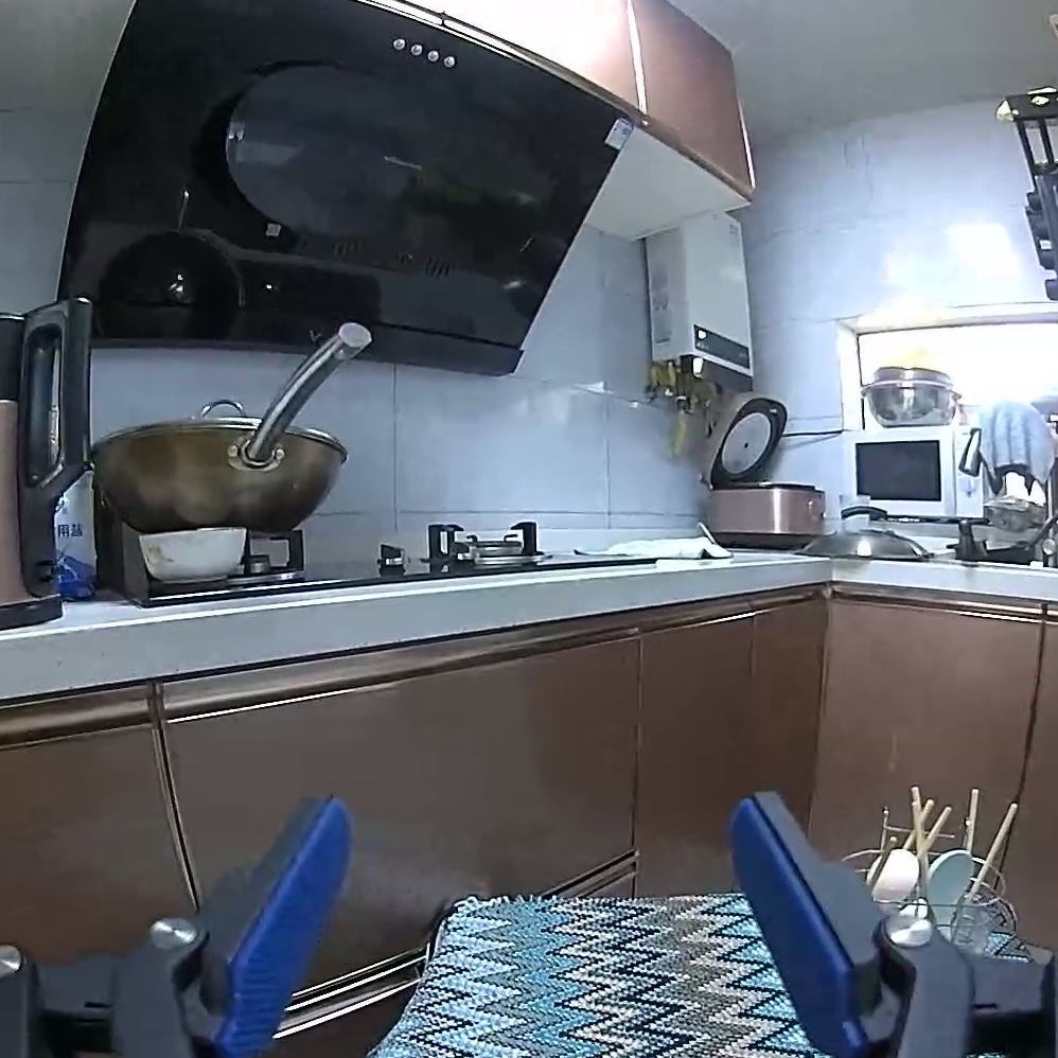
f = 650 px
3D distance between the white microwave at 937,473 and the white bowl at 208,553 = 63.8 inches.
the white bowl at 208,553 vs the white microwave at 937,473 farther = The white microwave.
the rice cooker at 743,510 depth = 63.7 inches.
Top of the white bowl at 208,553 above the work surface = 15.8 inches.
